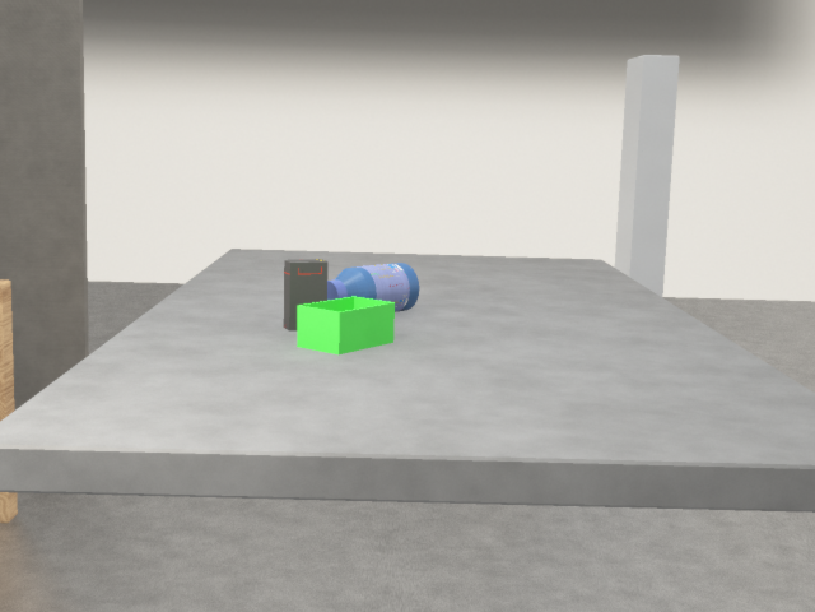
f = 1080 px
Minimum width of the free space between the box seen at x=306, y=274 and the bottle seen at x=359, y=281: 2.5 cm
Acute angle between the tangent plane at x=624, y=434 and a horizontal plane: 0 deg
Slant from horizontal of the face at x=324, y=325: 90 deg
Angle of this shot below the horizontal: 9 deg
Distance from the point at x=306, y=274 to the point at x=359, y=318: 10.6 cm
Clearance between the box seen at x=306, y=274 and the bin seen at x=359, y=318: 3.8 cm
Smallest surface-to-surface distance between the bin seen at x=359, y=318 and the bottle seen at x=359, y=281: 6.5 cm
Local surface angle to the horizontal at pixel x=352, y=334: 90 deg
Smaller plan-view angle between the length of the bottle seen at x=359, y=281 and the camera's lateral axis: 46 deg
